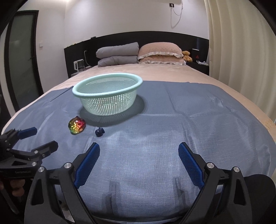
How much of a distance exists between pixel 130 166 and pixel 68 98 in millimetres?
412

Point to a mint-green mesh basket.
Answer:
(106, 96)

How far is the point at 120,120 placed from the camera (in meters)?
0.24

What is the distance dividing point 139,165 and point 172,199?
7.4 cm

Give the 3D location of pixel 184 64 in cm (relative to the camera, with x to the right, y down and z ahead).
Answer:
(65.0, -69.7, 124.5)

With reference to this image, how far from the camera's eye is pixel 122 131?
215 mm

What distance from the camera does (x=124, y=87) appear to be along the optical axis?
35.0cm

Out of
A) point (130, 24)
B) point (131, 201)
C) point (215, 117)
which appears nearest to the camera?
point (131, 201)

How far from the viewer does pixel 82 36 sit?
1.47 metres

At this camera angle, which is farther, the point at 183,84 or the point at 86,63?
the point at 86,63

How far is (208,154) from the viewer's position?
14.2 cm

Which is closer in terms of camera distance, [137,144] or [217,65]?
[137,144]

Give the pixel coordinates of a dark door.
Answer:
(22, 57)

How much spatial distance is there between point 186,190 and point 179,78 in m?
0.59

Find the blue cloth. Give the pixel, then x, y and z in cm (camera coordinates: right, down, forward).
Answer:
(155, 138), at (3.3, 4.3, 19.4)

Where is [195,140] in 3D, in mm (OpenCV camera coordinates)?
(107, 48, 173)

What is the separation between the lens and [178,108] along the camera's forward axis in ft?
0.90

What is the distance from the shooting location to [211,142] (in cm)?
16.1

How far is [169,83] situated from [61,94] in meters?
0.56

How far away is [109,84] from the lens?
0.35 metres
